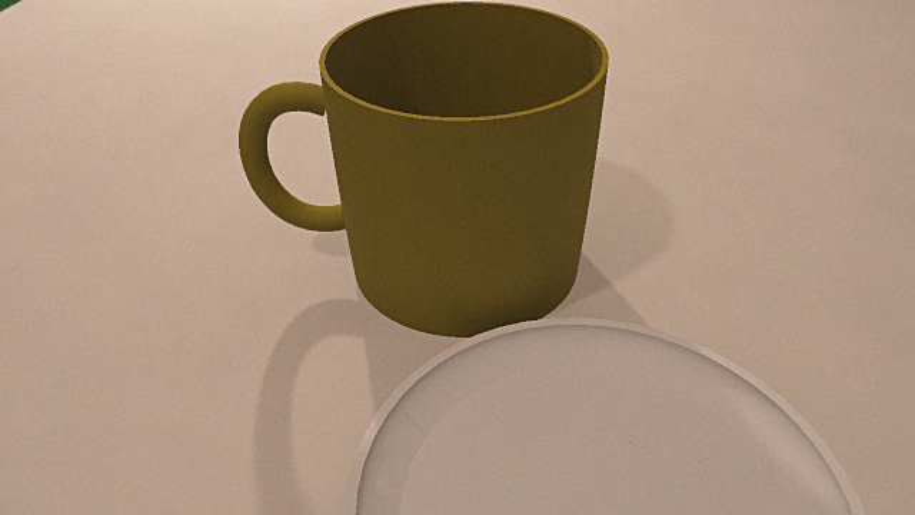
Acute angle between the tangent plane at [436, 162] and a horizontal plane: 90°
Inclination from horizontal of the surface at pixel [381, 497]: 30°
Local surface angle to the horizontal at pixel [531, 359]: 26°
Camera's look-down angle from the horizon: 39°
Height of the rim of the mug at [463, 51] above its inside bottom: 84 millimetres
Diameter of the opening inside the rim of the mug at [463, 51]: 91 millimetres
